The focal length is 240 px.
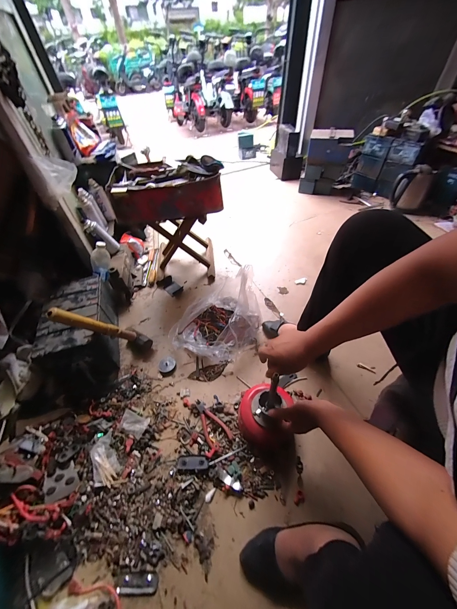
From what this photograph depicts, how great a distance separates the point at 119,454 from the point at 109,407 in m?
0.13

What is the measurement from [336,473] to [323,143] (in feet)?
5.10

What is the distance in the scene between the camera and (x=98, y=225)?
0.96 m

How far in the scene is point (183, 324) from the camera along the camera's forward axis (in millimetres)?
836

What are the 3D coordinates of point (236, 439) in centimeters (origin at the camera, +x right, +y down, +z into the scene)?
(2.1, 36.0, 63.0)

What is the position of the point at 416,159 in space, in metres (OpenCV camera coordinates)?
(1.061, -0.816, 1.329)

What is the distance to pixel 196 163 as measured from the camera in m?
0.85

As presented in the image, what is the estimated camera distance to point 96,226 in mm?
945

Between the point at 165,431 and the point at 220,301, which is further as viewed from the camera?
the point at 220,301

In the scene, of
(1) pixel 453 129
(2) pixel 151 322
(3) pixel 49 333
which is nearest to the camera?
(3) pixel 49 333

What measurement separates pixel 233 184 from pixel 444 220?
1.33 metres

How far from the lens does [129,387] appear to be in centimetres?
73.8

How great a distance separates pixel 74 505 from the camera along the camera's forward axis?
0.54 m

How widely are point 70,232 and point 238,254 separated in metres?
0.70

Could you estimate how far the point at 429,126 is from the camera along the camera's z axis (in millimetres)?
1275

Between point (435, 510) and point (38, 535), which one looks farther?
point (38, 535)

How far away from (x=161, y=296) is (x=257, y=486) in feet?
2.44

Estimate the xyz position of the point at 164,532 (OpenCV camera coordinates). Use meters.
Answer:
(-0.140, 0.502, 0.519)

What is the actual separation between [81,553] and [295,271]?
3.548 ft

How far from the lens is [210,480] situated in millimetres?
578

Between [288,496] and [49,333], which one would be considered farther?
[49,333]

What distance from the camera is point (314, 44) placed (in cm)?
139.8

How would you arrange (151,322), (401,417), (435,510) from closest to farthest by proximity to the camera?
(435,510) < (401,417) < (151,322)
